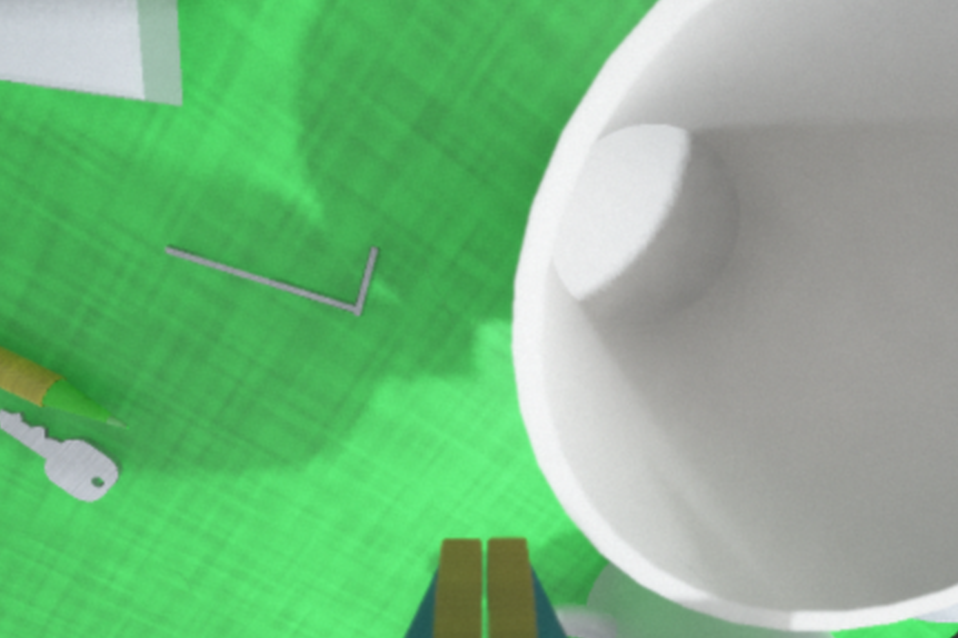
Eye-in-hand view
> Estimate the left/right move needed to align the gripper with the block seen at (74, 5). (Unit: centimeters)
left 8.8 cm
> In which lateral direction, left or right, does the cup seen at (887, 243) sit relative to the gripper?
right
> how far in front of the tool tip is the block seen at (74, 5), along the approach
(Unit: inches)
2.7 in
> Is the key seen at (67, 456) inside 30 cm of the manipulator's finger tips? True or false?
true
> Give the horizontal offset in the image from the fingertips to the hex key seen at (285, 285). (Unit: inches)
left 2.2 in
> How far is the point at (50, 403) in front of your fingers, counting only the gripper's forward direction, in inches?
3.0 in
